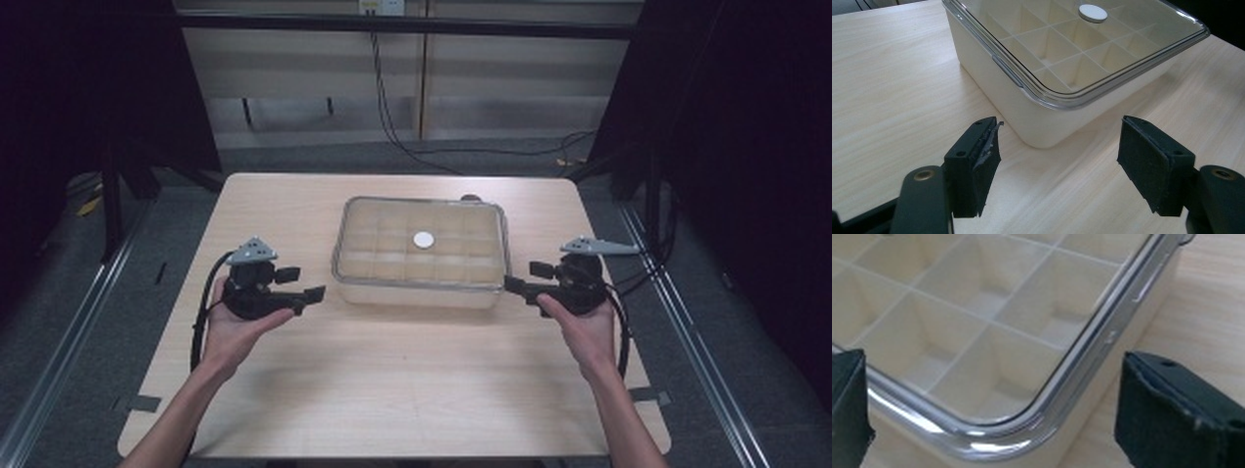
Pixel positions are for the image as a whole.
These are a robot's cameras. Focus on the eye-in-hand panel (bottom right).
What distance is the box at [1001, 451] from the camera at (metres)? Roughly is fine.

0.14

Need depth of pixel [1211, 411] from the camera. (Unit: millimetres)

79

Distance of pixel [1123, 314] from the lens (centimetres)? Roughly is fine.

18

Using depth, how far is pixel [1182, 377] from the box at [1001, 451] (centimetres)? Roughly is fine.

7

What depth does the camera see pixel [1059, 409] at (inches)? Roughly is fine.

6

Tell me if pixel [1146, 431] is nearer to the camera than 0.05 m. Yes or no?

No

